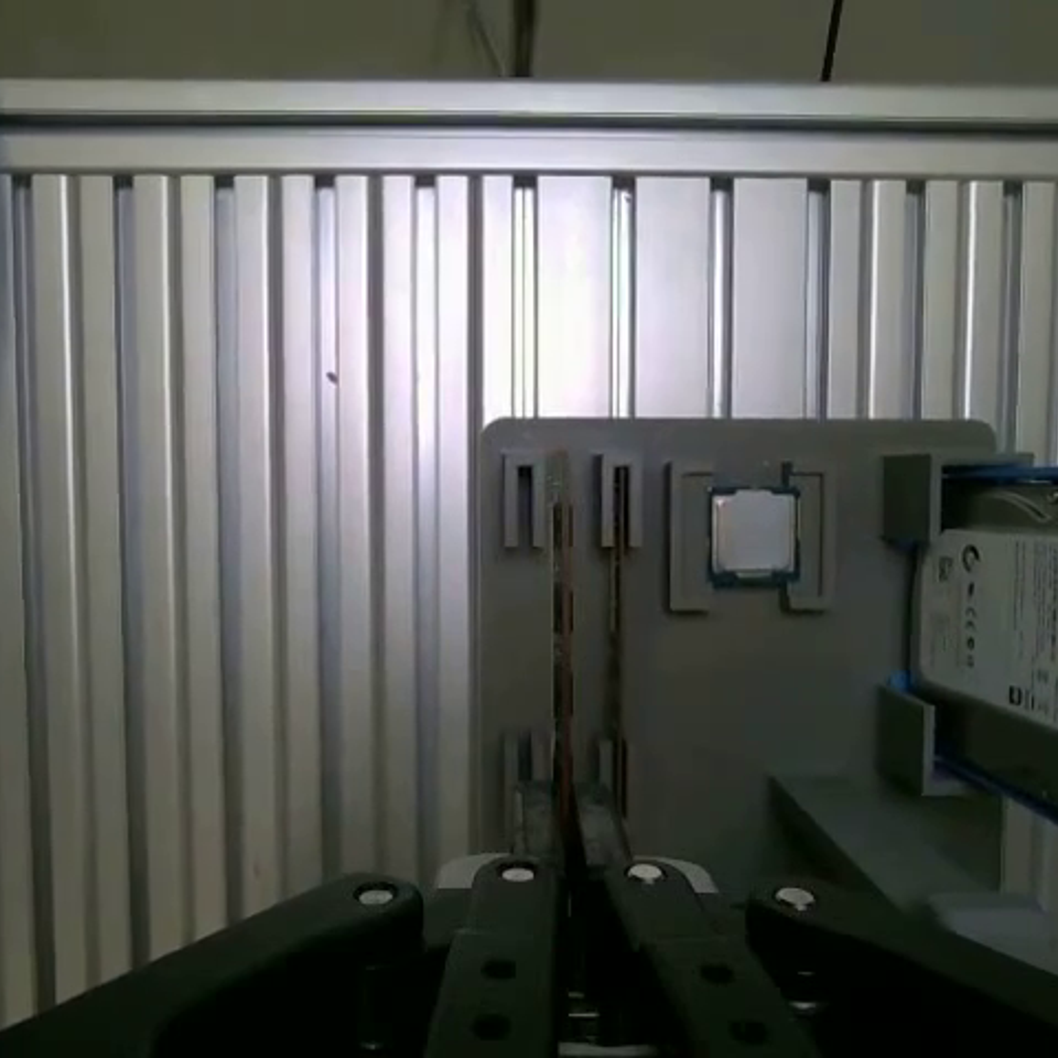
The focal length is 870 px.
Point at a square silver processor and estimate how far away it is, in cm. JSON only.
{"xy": [754, 519], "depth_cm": 33.3}
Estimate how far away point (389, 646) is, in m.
0.353
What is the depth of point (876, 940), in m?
0.093
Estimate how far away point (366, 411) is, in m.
0.347
